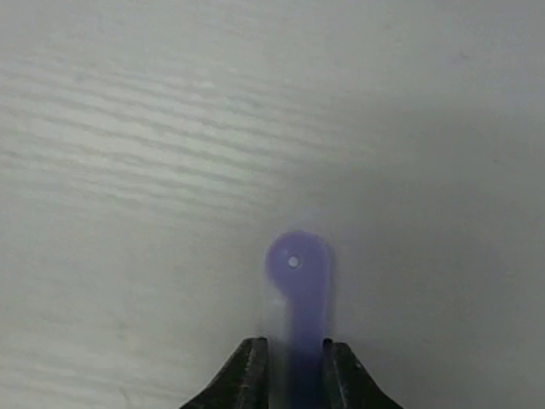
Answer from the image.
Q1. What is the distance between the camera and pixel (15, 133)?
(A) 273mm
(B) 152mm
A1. (B)

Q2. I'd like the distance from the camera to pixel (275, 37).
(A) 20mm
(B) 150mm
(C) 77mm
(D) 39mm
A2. (B)

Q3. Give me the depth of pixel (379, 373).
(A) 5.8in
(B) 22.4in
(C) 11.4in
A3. (A)

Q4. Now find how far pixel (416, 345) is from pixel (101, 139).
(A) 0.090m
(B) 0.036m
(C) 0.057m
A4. (A)

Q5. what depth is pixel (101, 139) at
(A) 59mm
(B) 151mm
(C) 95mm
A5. (B)

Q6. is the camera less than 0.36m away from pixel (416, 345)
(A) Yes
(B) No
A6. (A)

